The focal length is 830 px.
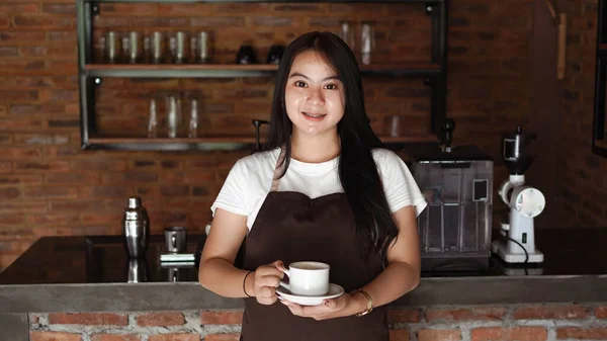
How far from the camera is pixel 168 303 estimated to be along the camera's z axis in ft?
7.99

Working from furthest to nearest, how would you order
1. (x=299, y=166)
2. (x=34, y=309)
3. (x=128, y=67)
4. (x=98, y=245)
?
1. (x=128, y=67)
2. (x=98, y=245)
3. (x=34, y=309)
4. (x=299, y=166)

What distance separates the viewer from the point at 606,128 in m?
3.74

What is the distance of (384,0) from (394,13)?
0.57 feet

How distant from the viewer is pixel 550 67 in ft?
15.3

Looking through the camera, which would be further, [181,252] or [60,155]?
[60,155]

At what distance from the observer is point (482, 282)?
247 cm

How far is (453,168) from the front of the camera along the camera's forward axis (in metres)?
2.63

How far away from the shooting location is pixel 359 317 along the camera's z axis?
6.63 feet

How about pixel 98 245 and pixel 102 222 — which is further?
pixel 102 222

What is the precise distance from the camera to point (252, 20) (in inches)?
179

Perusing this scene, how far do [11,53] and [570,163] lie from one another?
121 inches

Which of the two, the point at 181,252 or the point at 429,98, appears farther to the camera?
the point at 429,98

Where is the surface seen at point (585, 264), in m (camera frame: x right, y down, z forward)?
(0.89, 0.30, 2.65)

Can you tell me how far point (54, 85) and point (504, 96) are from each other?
8.24 ft

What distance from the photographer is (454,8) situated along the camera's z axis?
4.62m

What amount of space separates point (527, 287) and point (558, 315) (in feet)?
0.61

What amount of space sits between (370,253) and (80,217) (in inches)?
120

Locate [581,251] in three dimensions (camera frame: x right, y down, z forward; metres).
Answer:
(0.95, 0.28, 2.84)

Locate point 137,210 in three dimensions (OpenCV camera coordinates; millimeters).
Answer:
(-548, 133, 2746)

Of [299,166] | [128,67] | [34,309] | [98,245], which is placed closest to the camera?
[299,166]

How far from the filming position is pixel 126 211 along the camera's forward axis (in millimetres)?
2748

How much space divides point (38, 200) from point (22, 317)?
2.32 meters
